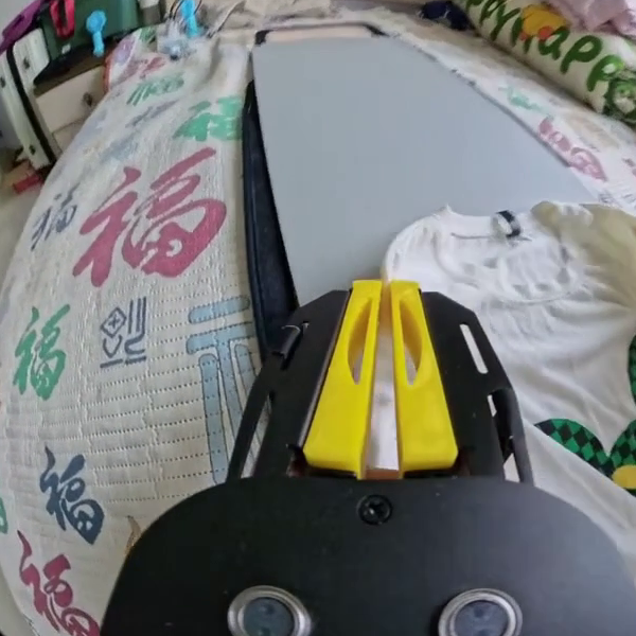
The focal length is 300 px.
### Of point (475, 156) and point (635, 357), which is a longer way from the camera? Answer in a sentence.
Ranking point (475, 156) and point (635, 357) by depth, the farther comes out as point (475, 156).

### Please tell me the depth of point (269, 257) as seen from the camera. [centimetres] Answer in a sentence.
The photo places point (269, 257) at a depth of 38.1 cm.

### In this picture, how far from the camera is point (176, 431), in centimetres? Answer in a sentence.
Relative to the camera, point (176, 431) sits at a depth of 30.6 cm.

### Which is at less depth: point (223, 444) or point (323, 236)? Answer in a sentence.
Between point (223, 444) and point (323, 236), the one more in the foreground is point (223, 444).

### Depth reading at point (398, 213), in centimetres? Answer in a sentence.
Point (398, 213) is at a depth of 39.5 cm.

